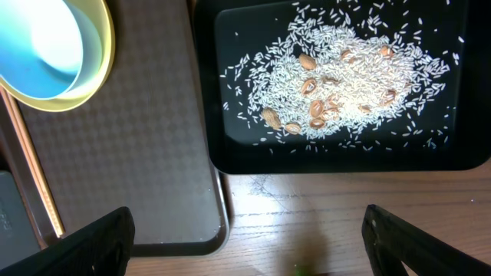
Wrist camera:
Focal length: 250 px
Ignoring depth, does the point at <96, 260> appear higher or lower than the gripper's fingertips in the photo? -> Lower
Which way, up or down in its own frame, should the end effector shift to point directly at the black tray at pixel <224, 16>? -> Up
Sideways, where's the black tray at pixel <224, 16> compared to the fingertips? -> Left: 0.9 inches
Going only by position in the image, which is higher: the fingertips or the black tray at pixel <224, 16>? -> The black tray at pixel <224, 16>
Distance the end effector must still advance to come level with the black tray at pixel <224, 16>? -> ~9.0 inches
